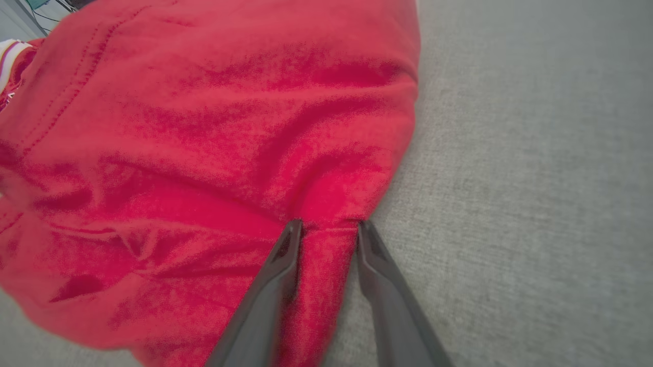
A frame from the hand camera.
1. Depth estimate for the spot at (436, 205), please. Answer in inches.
3.6 inches
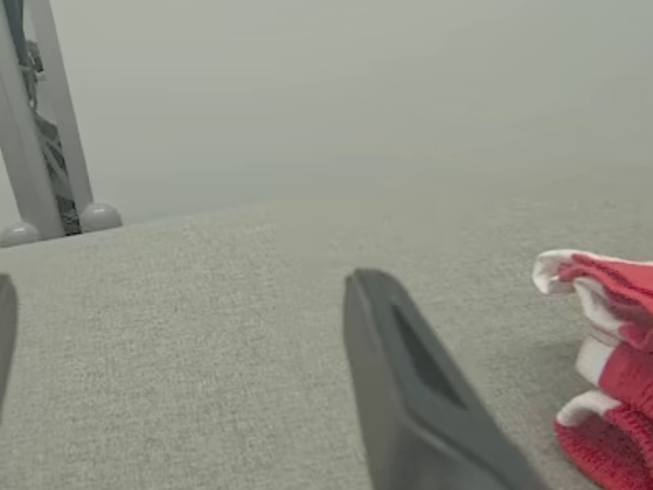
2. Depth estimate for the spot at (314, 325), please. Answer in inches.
13.6 inches
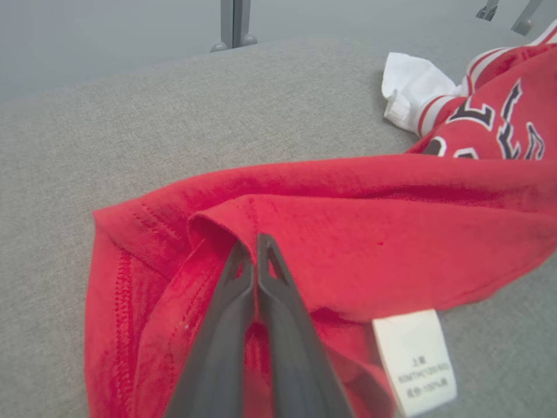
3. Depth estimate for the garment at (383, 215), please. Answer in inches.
5.0 inches
